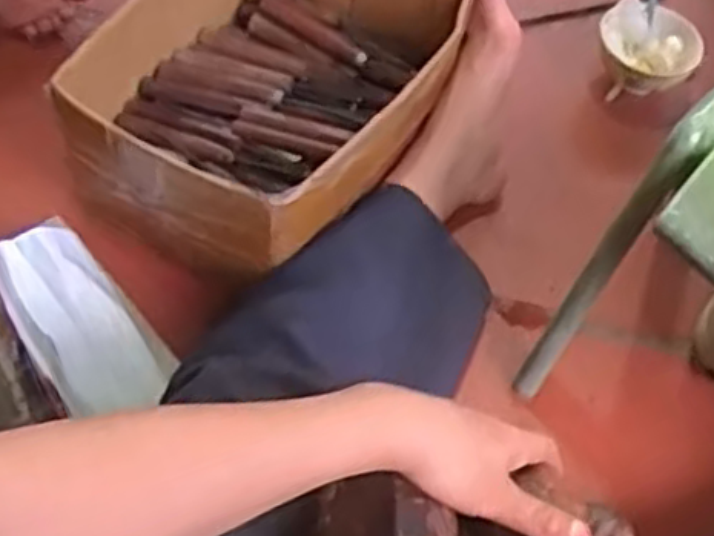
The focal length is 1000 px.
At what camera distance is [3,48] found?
947 mm

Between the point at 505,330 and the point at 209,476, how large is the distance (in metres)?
0.472

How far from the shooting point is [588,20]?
3.418ft

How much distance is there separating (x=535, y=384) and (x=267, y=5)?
0.447 m

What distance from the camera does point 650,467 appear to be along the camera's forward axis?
816 millimetres

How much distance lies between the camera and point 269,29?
957 millimetres

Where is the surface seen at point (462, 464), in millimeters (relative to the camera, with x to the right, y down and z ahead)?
(54, 99, 508)

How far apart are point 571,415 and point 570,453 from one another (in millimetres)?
32

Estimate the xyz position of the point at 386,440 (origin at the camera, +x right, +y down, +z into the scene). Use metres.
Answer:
(0.014, 0.082, 0.482)

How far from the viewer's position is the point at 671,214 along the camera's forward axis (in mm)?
616

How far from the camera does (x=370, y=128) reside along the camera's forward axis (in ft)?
2.550

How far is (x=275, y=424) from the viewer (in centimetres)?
45.3

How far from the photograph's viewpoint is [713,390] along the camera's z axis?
33.04 inches

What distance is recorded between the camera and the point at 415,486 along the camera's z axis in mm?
508

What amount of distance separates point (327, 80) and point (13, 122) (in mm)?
287

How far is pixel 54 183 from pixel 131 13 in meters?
0.162

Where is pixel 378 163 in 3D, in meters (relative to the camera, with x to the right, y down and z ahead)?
(0.018, -0.087, 0.821)

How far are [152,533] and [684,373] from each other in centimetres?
56.7
